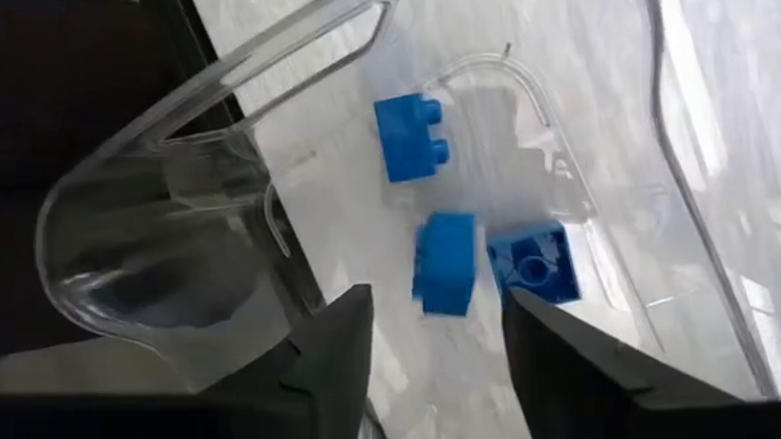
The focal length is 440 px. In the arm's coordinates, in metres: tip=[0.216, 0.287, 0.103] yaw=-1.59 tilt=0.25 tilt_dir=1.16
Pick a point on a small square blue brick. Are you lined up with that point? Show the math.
Small square blue brick: pixel (444, 269)
Where the gripper would land: (471, 229)
Error right in the picture: about -0.009 m
Error up in the picture: about -0.013 m
Picture right, in the arm's axes = (cos(yaw), sin(yaw)) = (cos(-1.59), sin(-1.59)) = (-0.019, -1.000)
Picture up, in the arm's axes = (-sin(yaw), cos(yaw)) = (1.000, -0.019)
Move = error right * picture right + error up * picture up = -0.009 * (-0.019, -1.000) + (-0.013) * (1.000, -0.019) = (-0.013, 0.009) m
Goal = tip + move = (0.216, 0.287) + (-0.013, 0.009) = (0.203, 0.296) m
Distance to move = sqrt((-0.013)^2 + 0.009^2) = 0.016 m
Lined up (within 0.02 m)? 0.016 < 0.02, so yes
